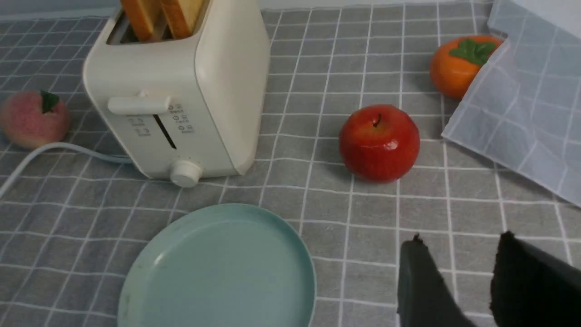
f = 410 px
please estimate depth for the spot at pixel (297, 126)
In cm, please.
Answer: In camera coordinates, the spot at pixel (297, 126) has a depth of 51.2 centimeters.
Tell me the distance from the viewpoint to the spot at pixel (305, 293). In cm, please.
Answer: Seen from the camera, the spot at pixel (305, 293) lies at a depth of 37.9 centimeters.
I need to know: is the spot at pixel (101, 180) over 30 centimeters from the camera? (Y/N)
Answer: Y.
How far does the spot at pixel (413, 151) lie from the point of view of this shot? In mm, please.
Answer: From the viewpoint of this photo, the spot at pixel (413, 151) is 396 millimeters away.
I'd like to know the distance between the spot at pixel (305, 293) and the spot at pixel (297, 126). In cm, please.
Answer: Between the spot at pixel (305, 293) and the spot at pixel (297, 126), the distance is 21.5 centimeters.
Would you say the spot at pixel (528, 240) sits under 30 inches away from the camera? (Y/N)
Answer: Y.
